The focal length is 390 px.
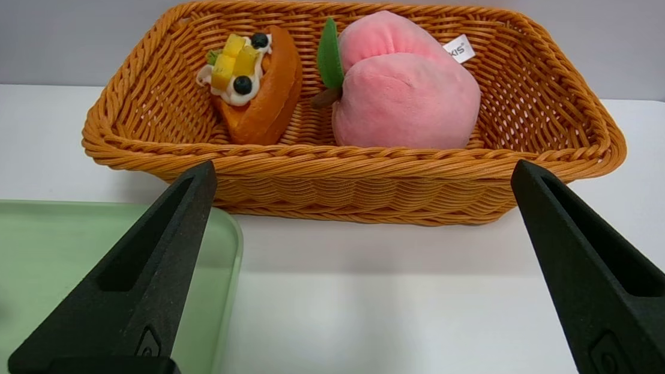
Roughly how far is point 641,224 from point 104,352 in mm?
351

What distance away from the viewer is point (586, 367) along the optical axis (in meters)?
0.09

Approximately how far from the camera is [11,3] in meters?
0.33

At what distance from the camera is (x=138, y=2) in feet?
1.09

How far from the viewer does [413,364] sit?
0.21m

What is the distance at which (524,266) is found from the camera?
26.0 centimetres

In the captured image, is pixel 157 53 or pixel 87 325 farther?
pixel 157 53

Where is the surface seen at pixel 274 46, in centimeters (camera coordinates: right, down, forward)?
(-4.3, -10.4, 29.0)

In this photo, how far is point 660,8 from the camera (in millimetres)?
336

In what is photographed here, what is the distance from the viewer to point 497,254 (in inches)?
10.52

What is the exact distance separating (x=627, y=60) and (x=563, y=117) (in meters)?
0.20

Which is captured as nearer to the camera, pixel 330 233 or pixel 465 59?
pixel 330 233

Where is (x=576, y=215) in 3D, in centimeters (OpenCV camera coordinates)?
(6.3, 0.7, 10.0)

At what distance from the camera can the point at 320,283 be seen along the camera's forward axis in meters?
0.25

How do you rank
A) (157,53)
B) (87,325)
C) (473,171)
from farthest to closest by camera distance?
1. (157,53)
2. (473,171)
3. (87,325)

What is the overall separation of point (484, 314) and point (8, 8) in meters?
0.45

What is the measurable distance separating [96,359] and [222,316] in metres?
0.17
